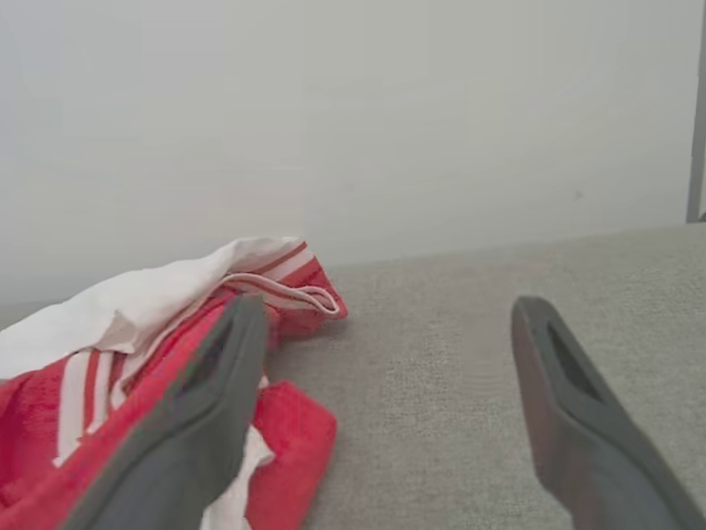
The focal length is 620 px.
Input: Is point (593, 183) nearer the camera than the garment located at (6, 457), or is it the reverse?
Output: the garment located at (6, 457)
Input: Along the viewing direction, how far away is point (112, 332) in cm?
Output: ~22.9 centimeters
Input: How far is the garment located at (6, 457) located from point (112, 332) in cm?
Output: ~5.2 centimeters
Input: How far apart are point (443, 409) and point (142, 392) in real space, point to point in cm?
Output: ~12.8 centimeters
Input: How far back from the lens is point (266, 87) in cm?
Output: ~54.0 centimeters
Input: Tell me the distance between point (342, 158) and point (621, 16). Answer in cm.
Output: ~26.5 centimeters
